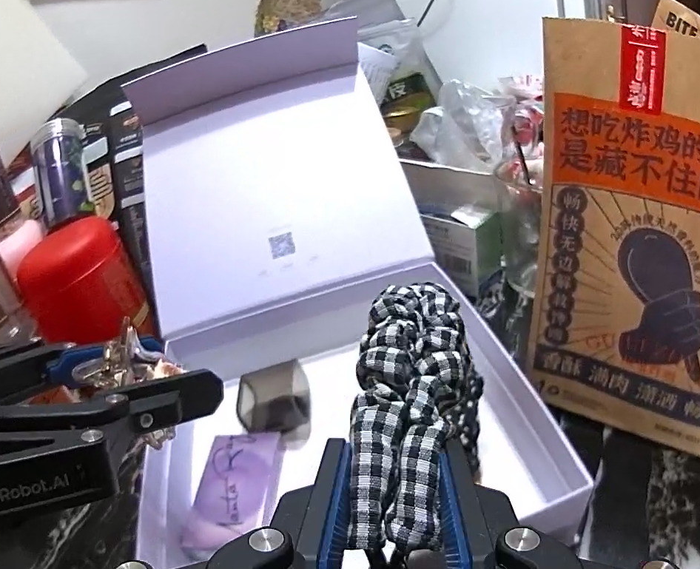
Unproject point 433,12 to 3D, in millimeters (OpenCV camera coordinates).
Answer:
(163, -588, 843)

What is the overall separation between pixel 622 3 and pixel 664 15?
3.681 meters

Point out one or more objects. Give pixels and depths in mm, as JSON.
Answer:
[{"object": "brown paper bag", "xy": [678, 241], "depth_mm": 175}, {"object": "purple card", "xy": [234, 478], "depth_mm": 259}, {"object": "open lilac box", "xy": [559, 463], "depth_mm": 194}, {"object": "black-and-white checked hair clip", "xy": [404, 389], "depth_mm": 121}, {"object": "grey cube", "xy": [274, 400], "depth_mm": 288}]

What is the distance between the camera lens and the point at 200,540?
0.224 metres

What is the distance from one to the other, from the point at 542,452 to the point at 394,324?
143 mm

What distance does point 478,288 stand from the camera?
389mm

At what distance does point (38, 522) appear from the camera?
0.881 ft

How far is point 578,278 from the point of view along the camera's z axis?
0.221 metres

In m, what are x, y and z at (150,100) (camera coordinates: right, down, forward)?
(-0.192, -0.178, 0.382)

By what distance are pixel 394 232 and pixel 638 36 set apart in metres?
0.240

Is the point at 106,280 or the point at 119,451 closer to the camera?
the point at 119,451

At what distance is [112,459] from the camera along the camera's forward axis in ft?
0.361

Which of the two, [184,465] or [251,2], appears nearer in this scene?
[184,465]

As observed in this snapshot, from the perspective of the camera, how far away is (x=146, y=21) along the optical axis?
56.1 centimetres

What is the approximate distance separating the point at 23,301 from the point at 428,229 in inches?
14.11

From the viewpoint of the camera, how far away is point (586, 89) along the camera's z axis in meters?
0.170

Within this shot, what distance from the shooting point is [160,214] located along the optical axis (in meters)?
0.371

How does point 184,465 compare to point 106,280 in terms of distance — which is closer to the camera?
point 184,465
